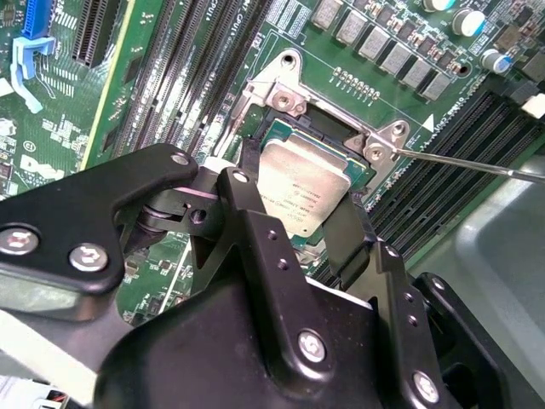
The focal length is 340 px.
distance from camera to the cpu at (299, 181) ... 14.3 centimeters.
more distant: the point at (55, 217) or the point at (463, 216) ... The point at (463, 216).
nearer of the point at (334, 69) and the point at (452, 373) ... The point at (452, 373).
range to the point at (519, 375) ... 8.9 centimeters.
the point at (54, 20) z distance from camera ... 12.2 centimeters.
the point at (349, 182) observed depth ... 14.4 centimeters.
